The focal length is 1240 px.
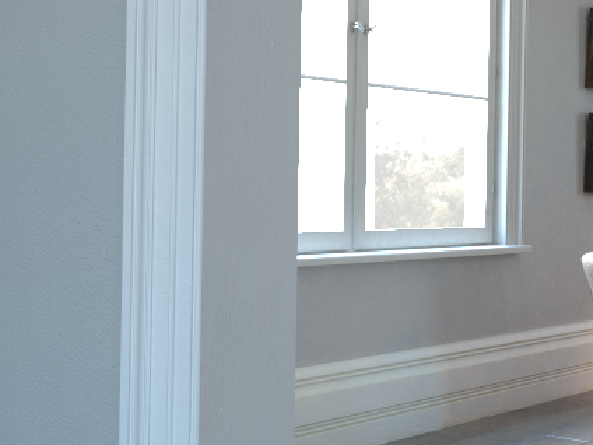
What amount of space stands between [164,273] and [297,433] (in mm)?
2931

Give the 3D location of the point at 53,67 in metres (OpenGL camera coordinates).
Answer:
(-0.40, 0.25, -1.99)

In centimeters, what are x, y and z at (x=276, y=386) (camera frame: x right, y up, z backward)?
(-3, -25, -193)

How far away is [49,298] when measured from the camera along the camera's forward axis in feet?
6.58

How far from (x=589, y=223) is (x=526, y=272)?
2.36 ft

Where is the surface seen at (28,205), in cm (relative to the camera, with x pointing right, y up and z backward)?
(-44, 3, -203)

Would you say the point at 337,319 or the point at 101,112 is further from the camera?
the point at 337,319

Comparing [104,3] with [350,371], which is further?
[350,371]

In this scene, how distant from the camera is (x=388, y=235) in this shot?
5224 millimetres

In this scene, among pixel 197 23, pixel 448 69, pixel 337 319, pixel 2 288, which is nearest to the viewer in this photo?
pixel 197 23

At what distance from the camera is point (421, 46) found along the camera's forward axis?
26.2 m

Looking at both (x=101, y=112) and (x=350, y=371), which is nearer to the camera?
(x=101, y=112)

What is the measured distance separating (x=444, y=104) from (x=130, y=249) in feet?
80.2

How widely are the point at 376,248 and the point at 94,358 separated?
3321 millimetres

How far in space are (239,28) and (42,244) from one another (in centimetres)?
50

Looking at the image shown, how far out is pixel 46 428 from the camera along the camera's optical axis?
2012 millimetres

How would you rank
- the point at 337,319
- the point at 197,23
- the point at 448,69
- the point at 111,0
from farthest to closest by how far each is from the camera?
1. the point at 448,69
2. the point at 337,319
3. the point at 111,0
4. the point at 197,23

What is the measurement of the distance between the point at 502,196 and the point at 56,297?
4.15 metres

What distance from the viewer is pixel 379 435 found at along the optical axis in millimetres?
5077

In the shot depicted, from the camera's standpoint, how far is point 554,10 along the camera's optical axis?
6.26m

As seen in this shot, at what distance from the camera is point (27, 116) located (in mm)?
2034

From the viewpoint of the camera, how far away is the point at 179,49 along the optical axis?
70.8 inches

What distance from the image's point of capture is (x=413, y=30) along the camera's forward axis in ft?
86.5
